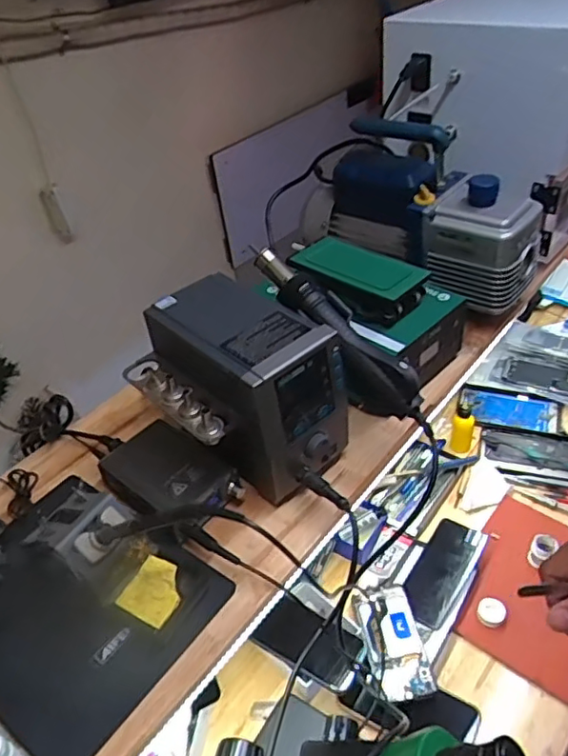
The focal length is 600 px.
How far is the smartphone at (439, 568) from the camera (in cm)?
85.7
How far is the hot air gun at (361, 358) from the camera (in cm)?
63.3
